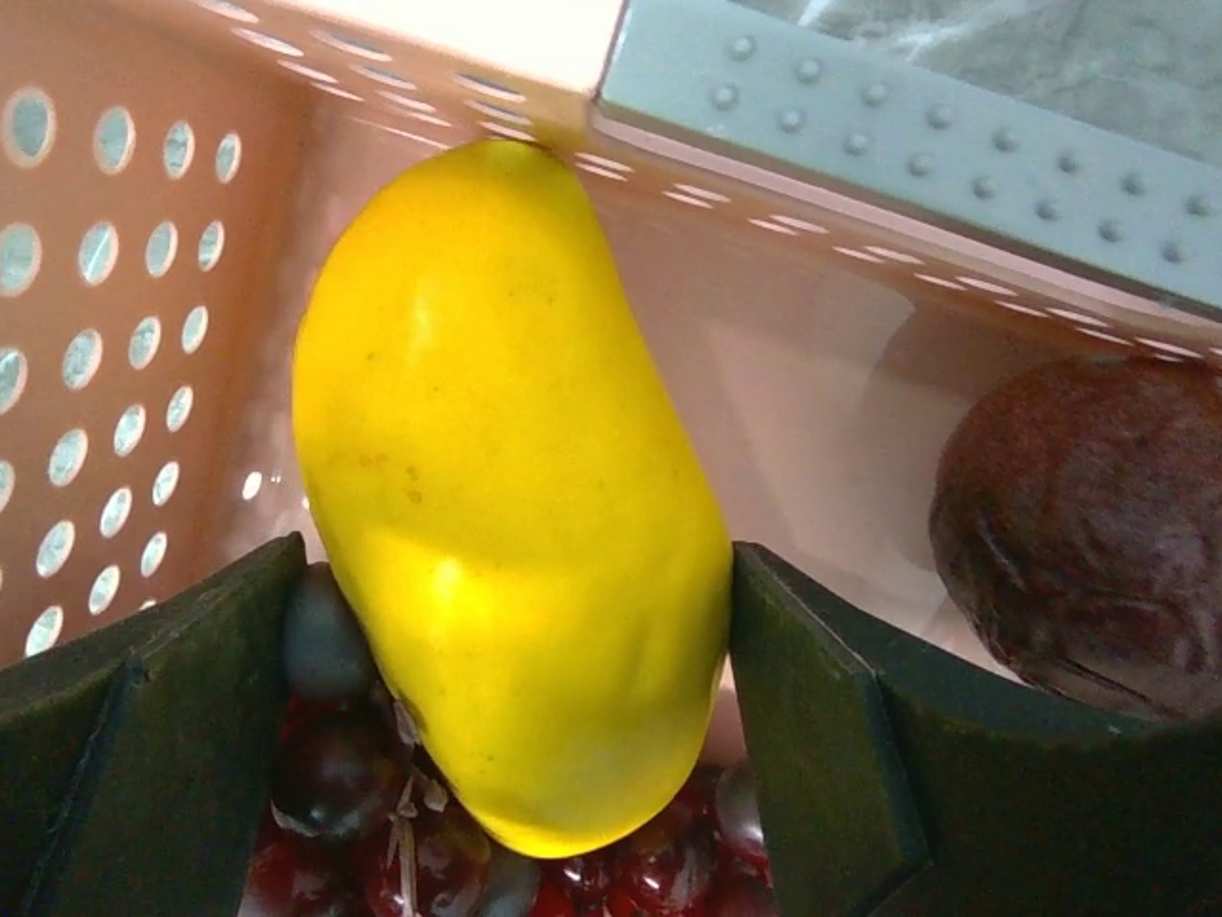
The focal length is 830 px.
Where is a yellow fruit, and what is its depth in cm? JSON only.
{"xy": [516, 514], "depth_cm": 11.1}
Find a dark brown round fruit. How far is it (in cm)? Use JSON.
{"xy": [1140, 558], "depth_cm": 11.8}
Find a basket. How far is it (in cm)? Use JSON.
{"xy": [39, 157], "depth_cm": 9.0}
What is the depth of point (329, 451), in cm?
11.6
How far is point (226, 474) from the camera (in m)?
0.169
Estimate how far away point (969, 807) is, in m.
0.062
